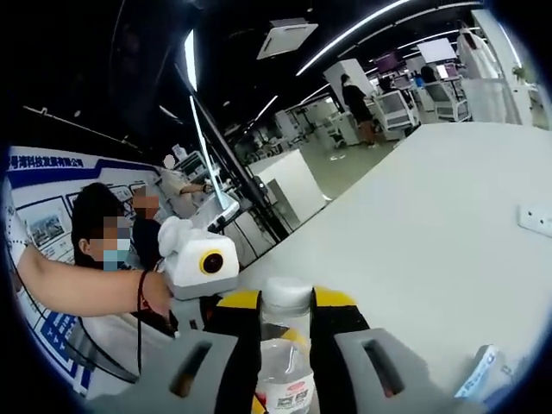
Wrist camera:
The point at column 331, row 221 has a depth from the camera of 16 in.
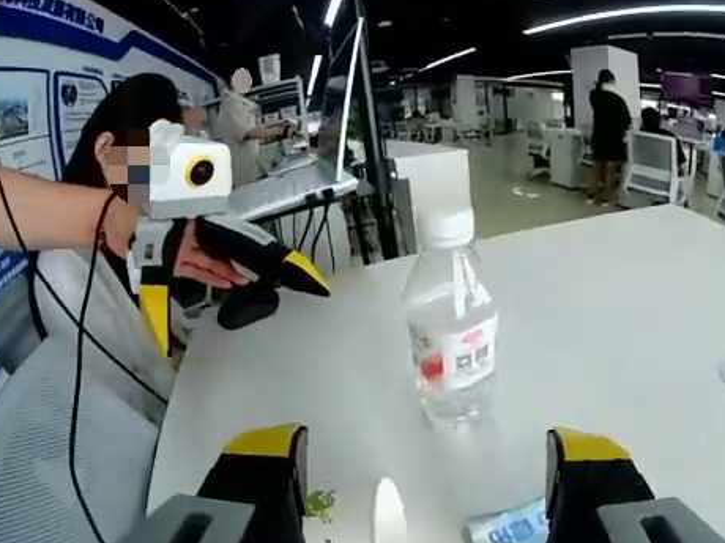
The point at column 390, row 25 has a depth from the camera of 156 in.
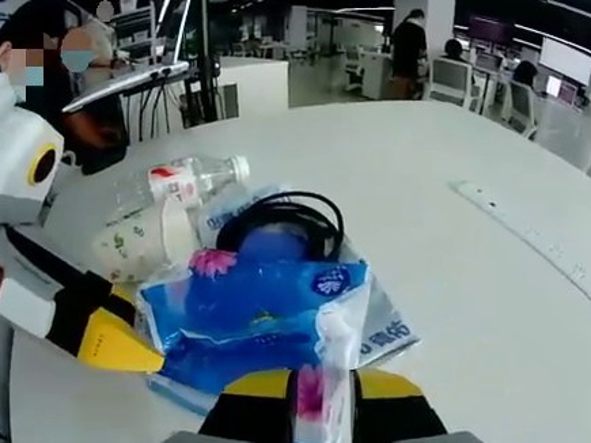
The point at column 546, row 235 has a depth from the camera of 11 in.
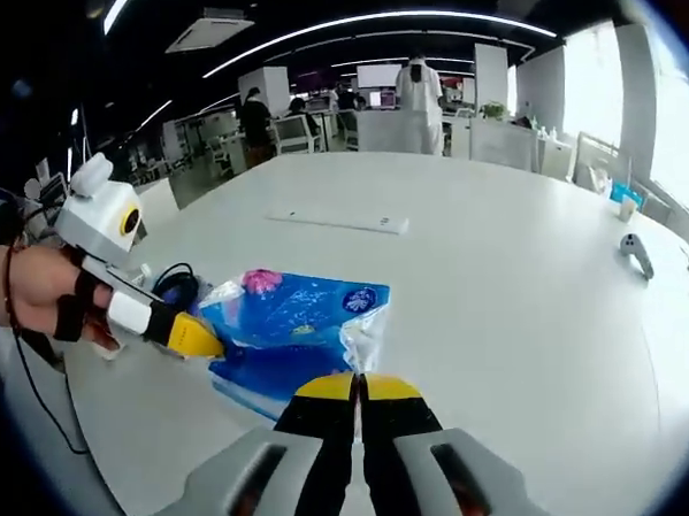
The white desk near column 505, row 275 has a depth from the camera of 11 in.
